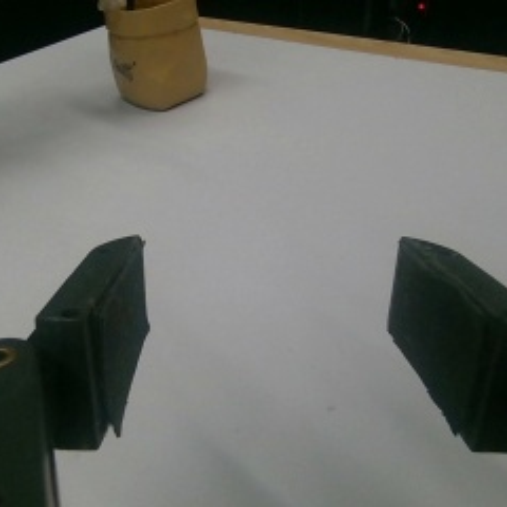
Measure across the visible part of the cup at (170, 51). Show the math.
Real span ≈ 7.2 cm
Edges: (113, 61), (203, 46)
Span in the image = √((203 - 113)² + (61 - 46)²) = 91 px
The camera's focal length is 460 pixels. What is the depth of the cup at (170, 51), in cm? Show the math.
Depth = focal length · real span / span in the image = 460 · 7.2 / 91 = 36.4 cm
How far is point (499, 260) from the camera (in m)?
0.206
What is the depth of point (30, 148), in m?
0.351
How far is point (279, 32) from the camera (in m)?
0.567
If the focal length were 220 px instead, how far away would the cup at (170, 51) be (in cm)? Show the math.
Depth = focal length · real span / span in the image = 220 · 7.2 / 91 = 17.4 cm
